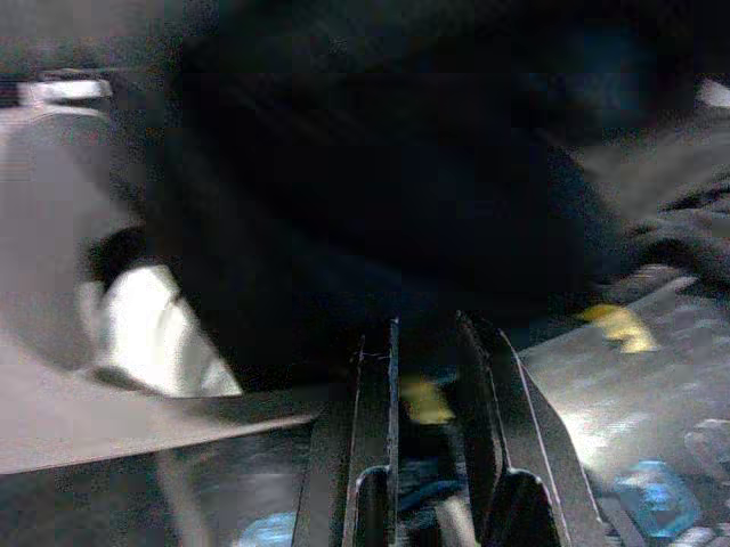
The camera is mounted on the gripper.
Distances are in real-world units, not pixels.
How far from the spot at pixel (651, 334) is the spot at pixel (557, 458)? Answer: ~121 millimetres
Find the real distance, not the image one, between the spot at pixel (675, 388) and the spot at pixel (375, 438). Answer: ~128 millimetres
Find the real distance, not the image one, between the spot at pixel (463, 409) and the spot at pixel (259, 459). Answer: ~54 millimetres
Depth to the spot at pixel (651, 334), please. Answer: ~165 millimetres
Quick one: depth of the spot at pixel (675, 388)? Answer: ~153 millimetres
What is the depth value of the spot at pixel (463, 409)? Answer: ~86 millimetres
